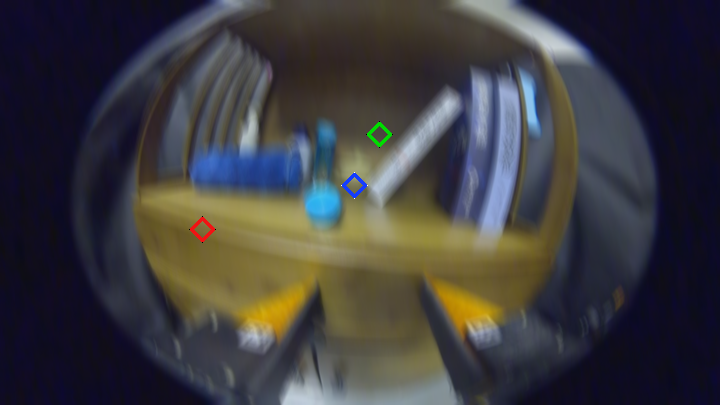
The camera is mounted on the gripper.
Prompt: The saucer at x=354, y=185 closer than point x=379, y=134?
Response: yes

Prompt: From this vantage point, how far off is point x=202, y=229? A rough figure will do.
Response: Close to 13cm.

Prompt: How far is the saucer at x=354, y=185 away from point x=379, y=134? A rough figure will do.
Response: 18cm or so.

